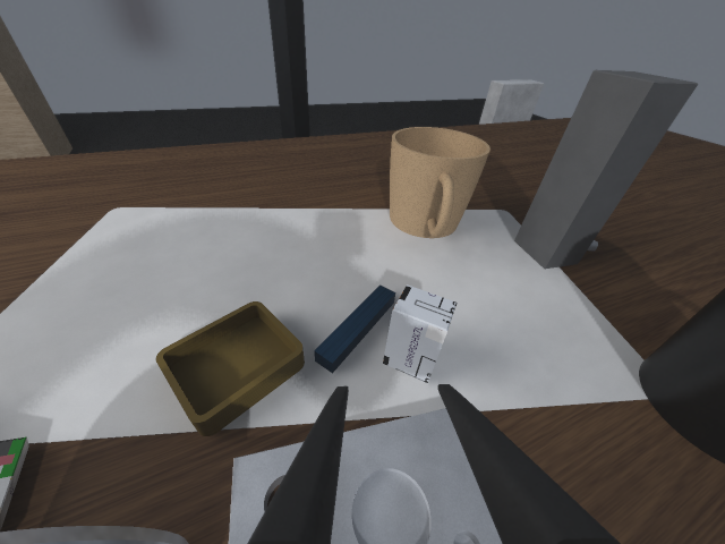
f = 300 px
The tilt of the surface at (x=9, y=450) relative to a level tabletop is 22°.
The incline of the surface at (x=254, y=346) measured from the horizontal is 0°.
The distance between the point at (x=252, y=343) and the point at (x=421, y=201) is 0.207m.
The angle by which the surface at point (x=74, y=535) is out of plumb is 38°.
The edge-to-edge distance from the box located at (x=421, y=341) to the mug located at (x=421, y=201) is 0.102m.
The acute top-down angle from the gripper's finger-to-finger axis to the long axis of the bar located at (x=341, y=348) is 55°.
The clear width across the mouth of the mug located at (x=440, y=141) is 0.093m.
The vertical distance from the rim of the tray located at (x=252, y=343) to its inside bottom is 0.014m.
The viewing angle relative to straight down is 50°.
